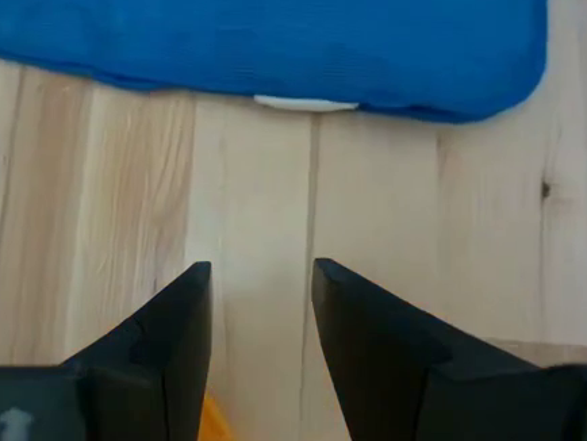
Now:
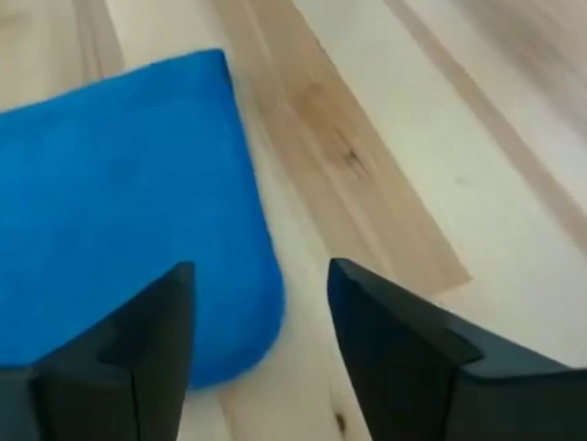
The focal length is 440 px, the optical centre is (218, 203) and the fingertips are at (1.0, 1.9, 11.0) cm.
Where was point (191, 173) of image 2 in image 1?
out of view
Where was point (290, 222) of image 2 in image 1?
[571, 5]
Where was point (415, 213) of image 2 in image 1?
out of view
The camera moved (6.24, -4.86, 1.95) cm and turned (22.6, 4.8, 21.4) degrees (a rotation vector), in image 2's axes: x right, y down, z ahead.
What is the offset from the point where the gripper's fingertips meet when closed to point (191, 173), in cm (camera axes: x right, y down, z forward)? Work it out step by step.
In image 1: out of view, so can't triangulate
Estimated depth ≈ 17.8 cm
Right of the camera = (x - centre x) × depth / focal length = (191 - 218) × 17.8 / 440 = -1.1 cm
Down from the camera = (y - centre y) × depth / focal length = (173 - 203) × 17.8 / 440 = -1.2 cm
From the fingertips = (right, down, depth) - fingertips = (-1.1, -1.2, 17.8) - (1.0, 1.9, 11.0) = (-2.1, -3.1, 6.8) cm
Would closing now pinch that exact spot? no
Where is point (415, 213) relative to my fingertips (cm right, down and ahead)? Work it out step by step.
In image 1: out of view, so can't triangulate
Estimated depth ≈ 15.2 cm
Right of the camera = (x - centre x) × depth / focal length = (415 - 218) × 15.2 / 440 = 6.8 cm
Down from the camera = (y - centre y) × depth / focal length = (213 - 203) × 15.2 / 440 = 0.3 cm
From the fingertips = (right, down, depth) - fingertips = (6.8, 0.3, 15.2) - (1.0, 1.9, 11.0) = (5.8, -1.6, 4.2) cm
Would closing now pinch that exact spot? no
